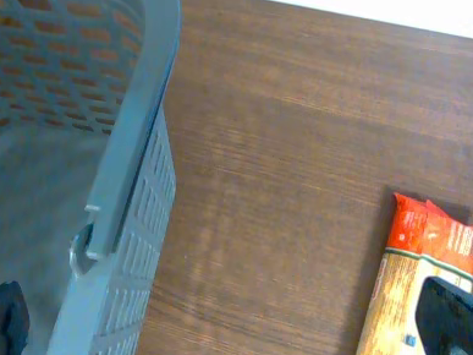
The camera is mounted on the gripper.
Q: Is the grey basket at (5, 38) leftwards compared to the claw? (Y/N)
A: Y
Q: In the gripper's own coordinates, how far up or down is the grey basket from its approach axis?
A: Up: 0.021 metres
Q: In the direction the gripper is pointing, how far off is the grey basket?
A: 0.257 metres
